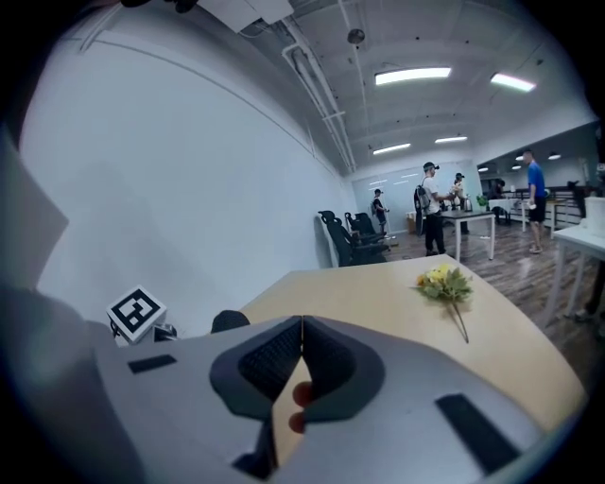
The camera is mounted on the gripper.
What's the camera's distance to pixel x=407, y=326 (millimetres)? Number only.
300
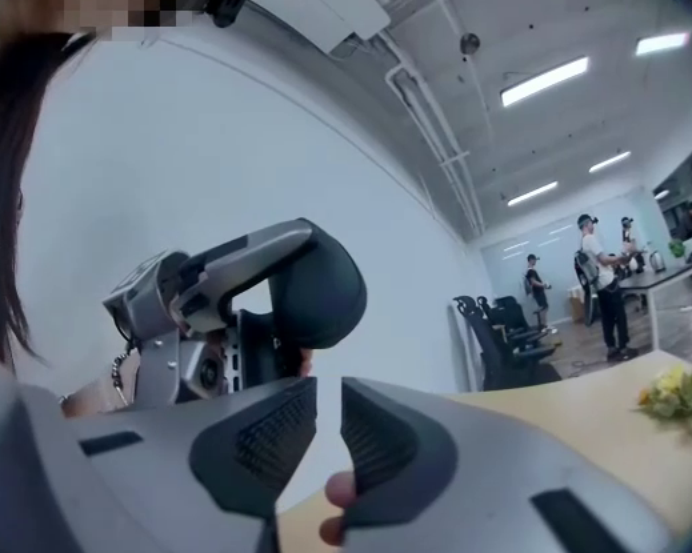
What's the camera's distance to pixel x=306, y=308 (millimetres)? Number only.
117
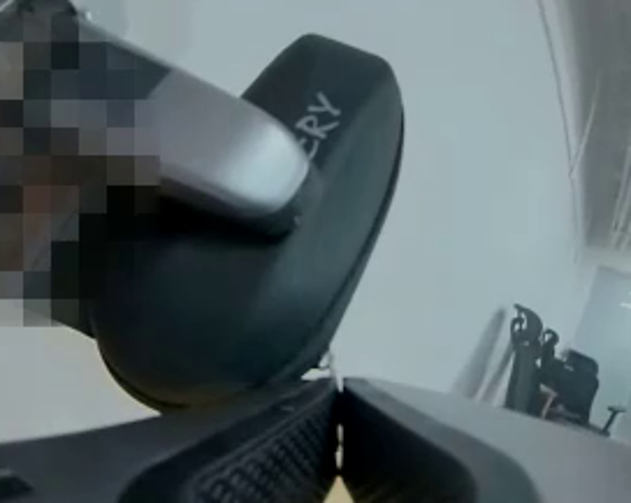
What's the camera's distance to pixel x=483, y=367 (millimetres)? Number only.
1688
